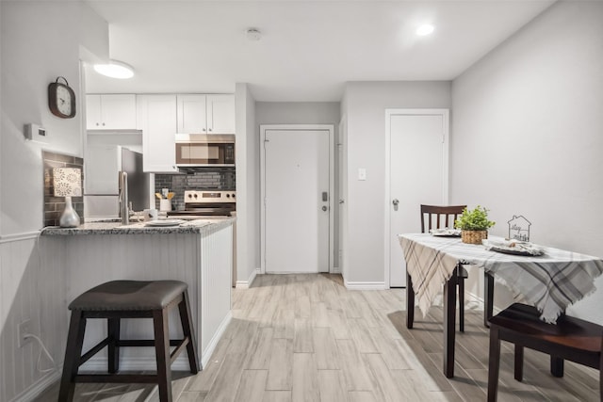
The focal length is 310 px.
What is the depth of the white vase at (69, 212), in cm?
172.3
